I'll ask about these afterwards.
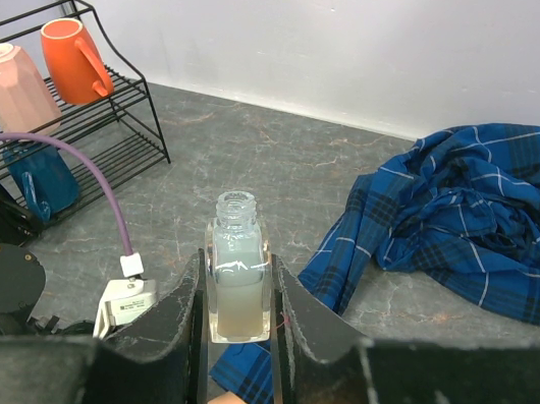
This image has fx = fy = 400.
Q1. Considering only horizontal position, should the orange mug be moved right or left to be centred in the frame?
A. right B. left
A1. A.

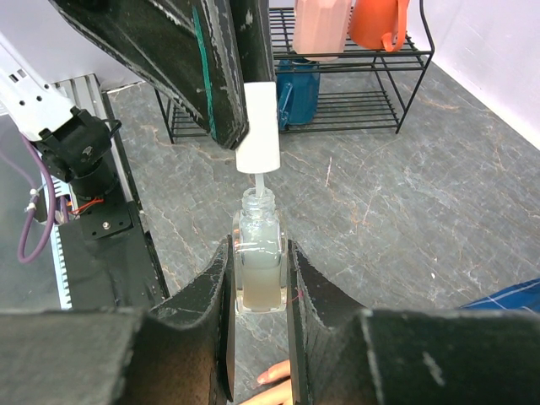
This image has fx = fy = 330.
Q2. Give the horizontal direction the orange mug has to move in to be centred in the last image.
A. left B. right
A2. A.

